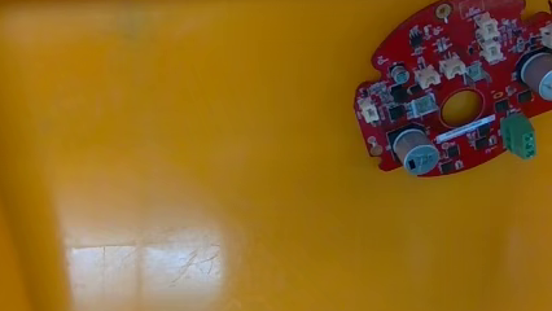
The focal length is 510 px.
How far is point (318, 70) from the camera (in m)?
0.23
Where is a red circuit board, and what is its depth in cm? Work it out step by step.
Location: (458, 30)
Edges: (356, 115), (522, 63)
Span in the image = √((522 - 356)² + (115 - 63)²) = 174 px
Physical span ≈ 7.3 cm
Distance = focal length · physical span / span in the image = 510 · 7.3 / 174 = 21.4 cm
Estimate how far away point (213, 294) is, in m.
0.28
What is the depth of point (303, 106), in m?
0.24
